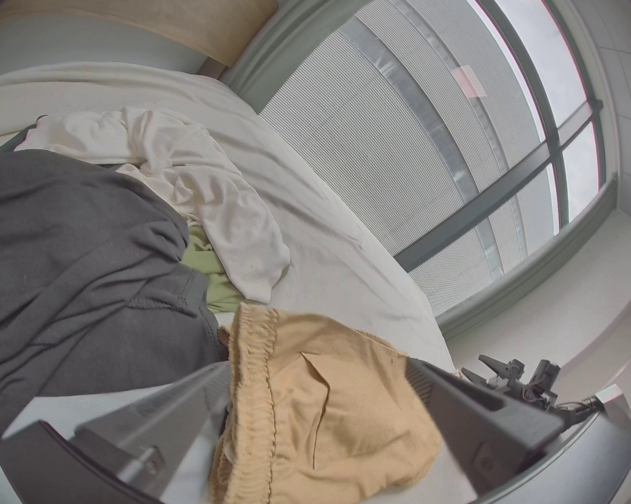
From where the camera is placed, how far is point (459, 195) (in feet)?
3.936

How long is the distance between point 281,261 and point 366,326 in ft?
0.763

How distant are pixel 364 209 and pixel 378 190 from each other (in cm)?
15.2

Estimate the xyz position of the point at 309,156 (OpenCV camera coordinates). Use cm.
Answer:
(-3.4, -53.7, 108.4)

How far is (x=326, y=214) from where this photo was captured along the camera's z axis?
2.075ft

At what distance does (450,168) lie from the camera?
1.104 m

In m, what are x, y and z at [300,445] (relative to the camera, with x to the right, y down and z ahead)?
(-0.011, 0.140, 0.110)

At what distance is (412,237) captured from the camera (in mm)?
1390

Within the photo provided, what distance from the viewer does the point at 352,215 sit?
1015mm

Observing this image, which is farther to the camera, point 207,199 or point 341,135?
point 341,135

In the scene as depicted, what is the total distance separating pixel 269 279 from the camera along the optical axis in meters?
0.257

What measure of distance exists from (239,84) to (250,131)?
489 millimetres

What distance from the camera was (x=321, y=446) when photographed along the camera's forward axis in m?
0.125

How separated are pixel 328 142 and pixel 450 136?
0.757m

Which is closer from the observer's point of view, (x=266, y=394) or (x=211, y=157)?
(x=266, y=394)

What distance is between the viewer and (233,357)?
0.396ft

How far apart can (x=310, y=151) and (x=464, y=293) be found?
1.663 metres

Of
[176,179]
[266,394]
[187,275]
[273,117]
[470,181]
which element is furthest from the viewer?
[470,181]

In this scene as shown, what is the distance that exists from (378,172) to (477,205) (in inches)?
29.83

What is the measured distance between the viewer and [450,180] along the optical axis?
1.145 meters

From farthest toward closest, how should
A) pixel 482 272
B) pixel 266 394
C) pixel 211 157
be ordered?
pixel 482 272 → pixel 211 157 → pixel 266 394

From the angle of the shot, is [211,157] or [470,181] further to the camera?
[470,181]

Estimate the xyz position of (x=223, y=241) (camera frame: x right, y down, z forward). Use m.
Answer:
(-0.099, -0.012, 0.207)
